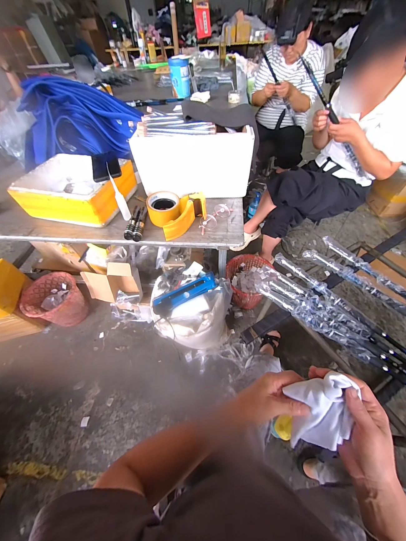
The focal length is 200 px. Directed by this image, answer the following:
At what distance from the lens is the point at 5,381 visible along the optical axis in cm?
106.1

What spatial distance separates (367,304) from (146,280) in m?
1.408

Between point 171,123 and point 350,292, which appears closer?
point 171,123

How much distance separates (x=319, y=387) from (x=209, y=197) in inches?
22.53

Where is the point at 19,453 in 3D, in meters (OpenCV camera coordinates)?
(-0.809, 0.807, 0.875)

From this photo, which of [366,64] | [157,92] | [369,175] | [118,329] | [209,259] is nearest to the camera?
[366,64]

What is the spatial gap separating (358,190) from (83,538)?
1.377 m

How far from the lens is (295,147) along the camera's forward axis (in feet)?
5.001

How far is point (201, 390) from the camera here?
3.303 ft

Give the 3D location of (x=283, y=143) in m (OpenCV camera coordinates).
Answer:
(0.622, -0.977, 1.529)

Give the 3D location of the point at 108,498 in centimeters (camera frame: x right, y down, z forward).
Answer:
(-9.3, 22.5, 19.6)

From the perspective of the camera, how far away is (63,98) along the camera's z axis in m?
0.647

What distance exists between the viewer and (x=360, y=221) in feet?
5.573

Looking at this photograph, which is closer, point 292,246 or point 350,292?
point 350,292

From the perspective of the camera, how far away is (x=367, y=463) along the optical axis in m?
0.262

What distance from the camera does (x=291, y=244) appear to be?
1575 mm

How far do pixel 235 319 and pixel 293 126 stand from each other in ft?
4.723

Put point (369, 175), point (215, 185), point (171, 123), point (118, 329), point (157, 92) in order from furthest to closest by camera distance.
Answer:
1. point (157, 92)
2. point (118, 329)
3. point (369, 175)
4. point (215, 185)
5. point (171, 123)

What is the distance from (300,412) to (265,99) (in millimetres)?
1759

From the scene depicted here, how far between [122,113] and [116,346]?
43.63 inches

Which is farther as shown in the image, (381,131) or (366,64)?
(381,131)

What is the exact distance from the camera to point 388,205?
163.5cm

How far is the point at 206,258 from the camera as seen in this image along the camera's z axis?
1.499 metres
